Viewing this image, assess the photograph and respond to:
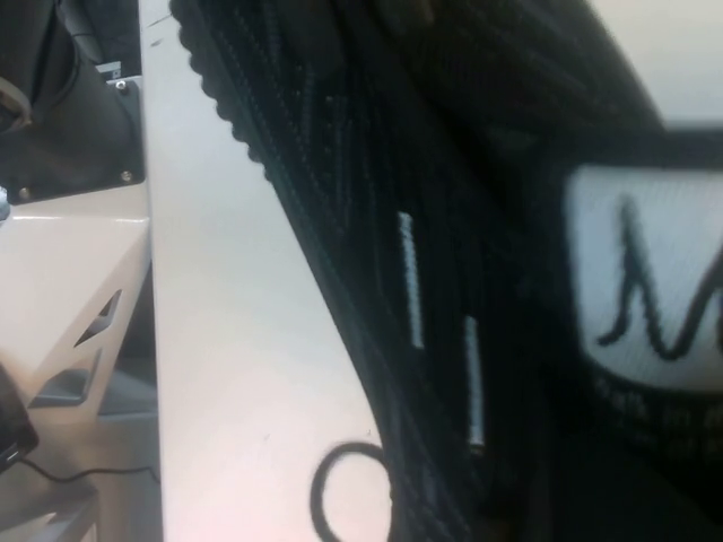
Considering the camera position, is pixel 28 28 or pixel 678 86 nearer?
pixel 28 28

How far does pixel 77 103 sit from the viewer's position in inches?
15.74

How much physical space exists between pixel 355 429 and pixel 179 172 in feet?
0.693

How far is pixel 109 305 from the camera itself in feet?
1.449

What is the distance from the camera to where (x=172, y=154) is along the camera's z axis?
1.538 ft

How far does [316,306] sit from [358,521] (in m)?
0.128

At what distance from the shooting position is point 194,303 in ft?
1.423

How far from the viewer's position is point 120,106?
46.2 centimetres

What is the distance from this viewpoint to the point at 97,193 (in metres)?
0.463

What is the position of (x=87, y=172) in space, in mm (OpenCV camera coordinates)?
(-171, -69, 443)

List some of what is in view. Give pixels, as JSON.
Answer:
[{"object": "shoe", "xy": [373, 171]}]

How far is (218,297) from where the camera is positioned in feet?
1.421

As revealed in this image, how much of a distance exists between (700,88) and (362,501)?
33.5cm

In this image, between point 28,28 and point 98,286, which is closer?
point 28,28

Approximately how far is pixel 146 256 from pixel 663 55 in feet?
1.201

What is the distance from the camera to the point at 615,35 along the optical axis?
1.508 feet

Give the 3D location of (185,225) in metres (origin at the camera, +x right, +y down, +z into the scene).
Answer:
(-0.110, -0.035, 0.451)

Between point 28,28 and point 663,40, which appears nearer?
point 28,28
